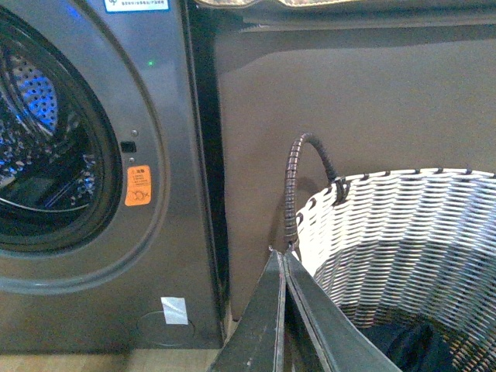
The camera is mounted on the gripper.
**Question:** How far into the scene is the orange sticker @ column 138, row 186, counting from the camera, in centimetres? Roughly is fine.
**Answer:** 42 cm

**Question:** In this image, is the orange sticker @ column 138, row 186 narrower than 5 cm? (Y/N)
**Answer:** Y

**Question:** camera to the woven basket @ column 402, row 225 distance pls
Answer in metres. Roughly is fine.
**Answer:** 0.45 m

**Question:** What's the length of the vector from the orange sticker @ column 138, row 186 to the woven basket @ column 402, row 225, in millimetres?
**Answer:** 382 mm

